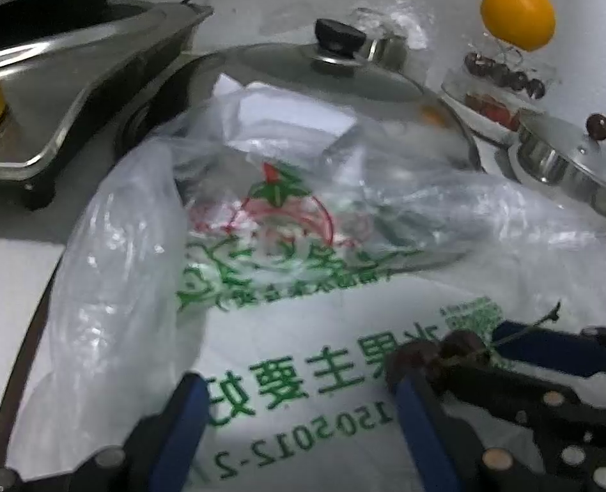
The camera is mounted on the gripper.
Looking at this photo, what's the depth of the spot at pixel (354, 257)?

201 millimeters

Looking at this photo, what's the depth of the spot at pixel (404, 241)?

198 millimeters

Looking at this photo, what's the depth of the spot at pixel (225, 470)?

121 millimeters

